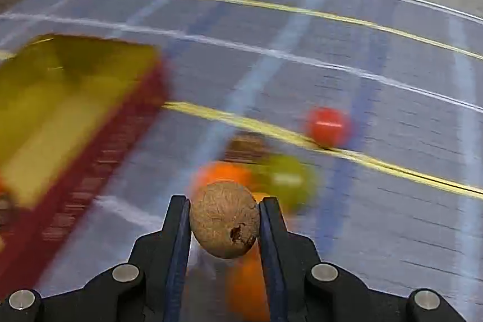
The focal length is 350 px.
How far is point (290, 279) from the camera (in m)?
0.075
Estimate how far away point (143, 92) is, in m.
0.273
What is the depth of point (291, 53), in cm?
34.8
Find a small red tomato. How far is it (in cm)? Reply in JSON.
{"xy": [326, 125], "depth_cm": 24.0}
